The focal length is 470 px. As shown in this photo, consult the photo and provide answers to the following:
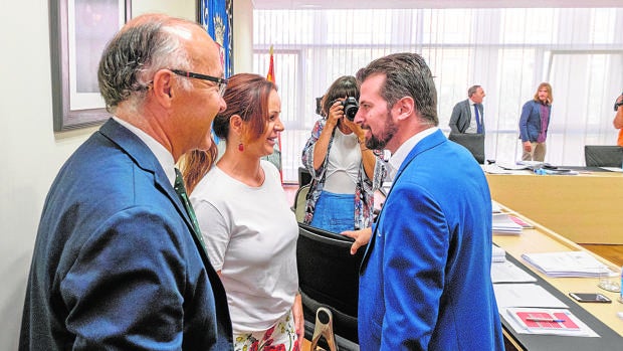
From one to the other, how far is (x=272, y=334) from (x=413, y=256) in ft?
1.75

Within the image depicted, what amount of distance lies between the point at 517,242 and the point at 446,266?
1519mm

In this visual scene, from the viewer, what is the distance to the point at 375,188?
2.53 meters

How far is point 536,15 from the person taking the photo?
7.57m

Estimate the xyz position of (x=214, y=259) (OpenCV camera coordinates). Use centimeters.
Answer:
(-25, 22, 123)

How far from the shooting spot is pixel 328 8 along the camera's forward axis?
7250mm

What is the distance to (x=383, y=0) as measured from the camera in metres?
6.59

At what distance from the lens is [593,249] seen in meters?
4.62

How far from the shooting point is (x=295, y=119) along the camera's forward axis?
809 centimetres

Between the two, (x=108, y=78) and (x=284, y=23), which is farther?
(x=284, y=23)

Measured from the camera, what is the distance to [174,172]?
85 cm

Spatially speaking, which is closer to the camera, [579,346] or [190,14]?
[579,346]

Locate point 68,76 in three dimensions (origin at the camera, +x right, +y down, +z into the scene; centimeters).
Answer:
(-57, -23, 111)

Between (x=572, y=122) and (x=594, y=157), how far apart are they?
251 centimetres

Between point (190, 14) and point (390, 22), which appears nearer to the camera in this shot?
point (190, 14)

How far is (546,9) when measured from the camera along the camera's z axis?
754 centimetres

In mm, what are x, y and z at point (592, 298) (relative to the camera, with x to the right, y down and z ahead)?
(1050, 458, 1763)

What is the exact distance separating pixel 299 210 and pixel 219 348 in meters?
1.98

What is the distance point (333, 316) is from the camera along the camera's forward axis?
1.72 m

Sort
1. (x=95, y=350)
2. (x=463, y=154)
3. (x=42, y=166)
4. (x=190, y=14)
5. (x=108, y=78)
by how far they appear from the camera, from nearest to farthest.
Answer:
(x=95, y=350)
(x=108, y=78)
(x=42, y=166)
(x=463, y=154)
(x=190, y=14)

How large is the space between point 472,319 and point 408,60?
0.74 meters

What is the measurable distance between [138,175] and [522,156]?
26.0 ft

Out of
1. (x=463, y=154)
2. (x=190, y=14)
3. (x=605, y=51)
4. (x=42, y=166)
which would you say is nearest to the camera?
(x=42, y=166)
